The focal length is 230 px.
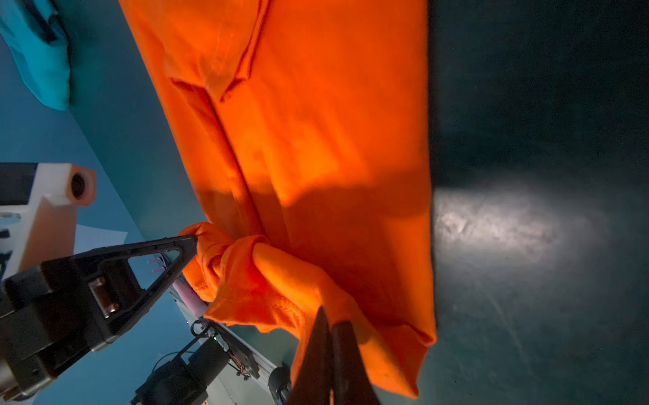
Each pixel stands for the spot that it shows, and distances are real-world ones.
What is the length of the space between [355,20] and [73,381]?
0.916 m

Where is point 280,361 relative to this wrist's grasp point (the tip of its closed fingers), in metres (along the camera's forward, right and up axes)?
(0.242, -0.065, -0.187)

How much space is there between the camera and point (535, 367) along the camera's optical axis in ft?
0.369

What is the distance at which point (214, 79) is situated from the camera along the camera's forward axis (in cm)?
13.1

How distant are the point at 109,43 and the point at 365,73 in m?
0.300

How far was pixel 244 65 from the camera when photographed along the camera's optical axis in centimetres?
11.8

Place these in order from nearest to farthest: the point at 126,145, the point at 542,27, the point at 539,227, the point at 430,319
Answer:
the point at 542,27
the point at 539,227
the point at 430,319
the point at 126,145

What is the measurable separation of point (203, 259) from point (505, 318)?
195 mm

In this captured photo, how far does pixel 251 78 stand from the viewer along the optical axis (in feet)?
0.396

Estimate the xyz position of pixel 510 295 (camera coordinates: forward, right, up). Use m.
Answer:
(0.105, 0.086, -0.046)

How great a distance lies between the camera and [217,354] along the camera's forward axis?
0.436 metres

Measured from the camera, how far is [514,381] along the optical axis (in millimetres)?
122

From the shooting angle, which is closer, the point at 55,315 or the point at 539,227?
the point at 539,227

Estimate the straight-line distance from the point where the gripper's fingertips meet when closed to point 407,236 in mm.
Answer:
56

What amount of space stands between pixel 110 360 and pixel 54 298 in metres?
0.685

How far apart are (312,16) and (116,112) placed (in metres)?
0.357

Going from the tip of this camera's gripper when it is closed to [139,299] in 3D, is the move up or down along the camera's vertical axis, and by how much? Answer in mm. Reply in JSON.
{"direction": "down", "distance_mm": 26}

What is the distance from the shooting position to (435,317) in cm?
13.5

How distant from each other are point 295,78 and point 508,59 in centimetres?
8.2

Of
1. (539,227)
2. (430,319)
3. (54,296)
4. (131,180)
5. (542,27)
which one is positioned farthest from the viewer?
(131,180)

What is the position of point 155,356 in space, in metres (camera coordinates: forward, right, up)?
(0.673, -0.500, -0.462)

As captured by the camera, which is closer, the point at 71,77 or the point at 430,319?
the point at 430,319

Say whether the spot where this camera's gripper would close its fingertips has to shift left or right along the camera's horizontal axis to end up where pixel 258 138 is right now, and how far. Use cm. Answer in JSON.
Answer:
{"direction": "left", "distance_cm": 4.0}

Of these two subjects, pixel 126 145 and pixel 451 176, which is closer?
pixel 451 176

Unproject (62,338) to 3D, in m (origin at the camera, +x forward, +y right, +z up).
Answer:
(0.150, -0.173, -0.091)

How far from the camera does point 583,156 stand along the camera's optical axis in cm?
7.4

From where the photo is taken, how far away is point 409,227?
113 millimetres
